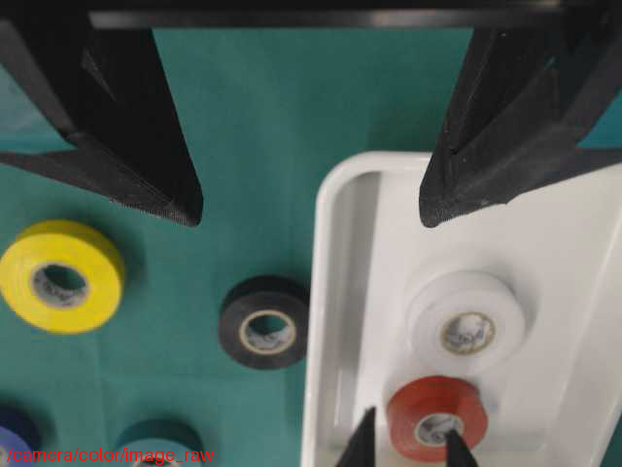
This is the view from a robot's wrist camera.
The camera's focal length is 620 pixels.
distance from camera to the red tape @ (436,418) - 45.8 centimetres
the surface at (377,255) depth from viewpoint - 40.9 centimetres
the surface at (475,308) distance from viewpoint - 40.7 centimetres
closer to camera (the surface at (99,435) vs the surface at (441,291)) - The surface at (441,291)
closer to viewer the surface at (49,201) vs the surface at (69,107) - The surface at (69,107)
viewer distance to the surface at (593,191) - 39.4 centimetres
